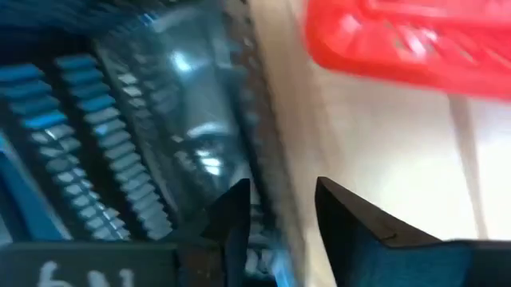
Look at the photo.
**State the gripper-frame displacement from the fingertips to the black basket at (144, 119).**
0.074 m to the left / 0.019 m up / 0.043 m forward

